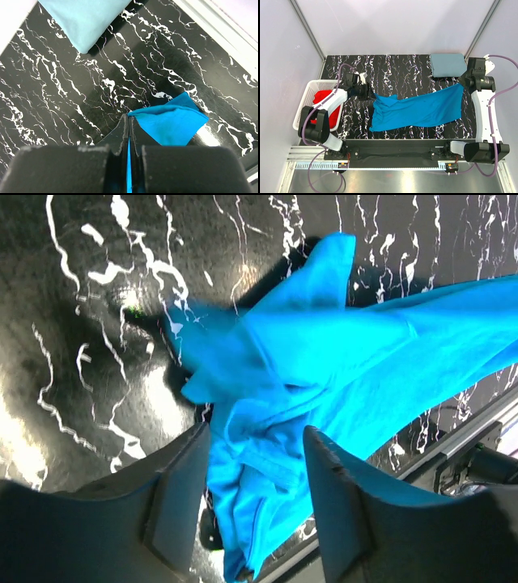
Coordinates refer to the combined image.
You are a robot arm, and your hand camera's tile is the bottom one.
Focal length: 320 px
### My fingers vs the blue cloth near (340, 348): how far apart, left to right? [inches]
Right 2.2 in.

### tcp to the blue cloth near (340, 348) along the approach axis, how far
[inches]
3.3 in.

